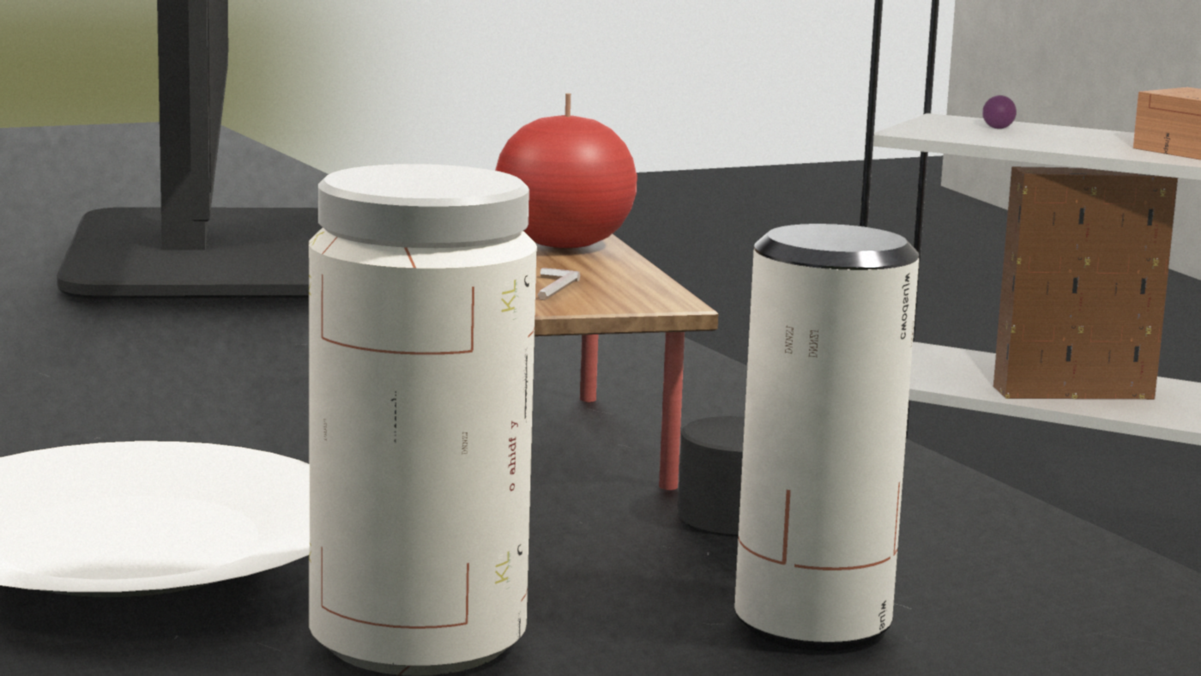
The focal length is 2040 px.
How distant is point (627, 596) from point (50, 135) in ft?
3.550

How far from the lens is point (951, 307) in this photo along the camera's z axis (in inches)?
175.82

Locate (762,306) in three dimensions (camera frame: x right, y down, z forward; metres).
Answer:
(0.052, -0.010, 0.654)

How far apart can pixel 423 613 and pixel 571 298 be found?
216 millimetres

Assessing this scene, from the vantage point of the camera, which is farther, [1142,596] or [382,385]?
[1142,596]

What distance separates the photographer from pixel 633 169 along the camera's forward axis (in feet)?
2.952

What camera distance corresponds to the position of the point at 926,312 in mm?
4410

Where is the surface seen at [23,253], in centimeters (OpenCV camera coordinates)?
(-34.5, -5.1, 122.1)

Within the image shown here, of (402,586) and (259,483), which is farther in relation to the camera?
(259,483)

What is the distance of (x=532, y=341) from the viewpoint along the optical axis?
63.9 centimetres

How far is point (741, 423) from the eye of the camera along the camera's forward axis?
0.800 m

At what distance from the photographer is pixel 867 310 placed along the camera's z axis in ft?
2.099

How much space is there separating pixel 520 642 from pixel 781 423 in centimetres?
11.2

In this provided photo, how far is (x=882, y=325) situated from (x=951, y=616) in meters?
0.122

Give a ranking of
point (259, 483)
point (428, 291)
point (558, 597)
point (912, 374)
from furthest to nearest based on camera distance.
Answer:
point (912, 374) → point (259, 483) → point (558, 597) → point (428, 291)

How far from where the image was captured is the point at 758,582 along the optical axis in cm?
67.1

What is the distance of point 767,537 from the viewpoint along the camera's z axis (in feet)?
2.183
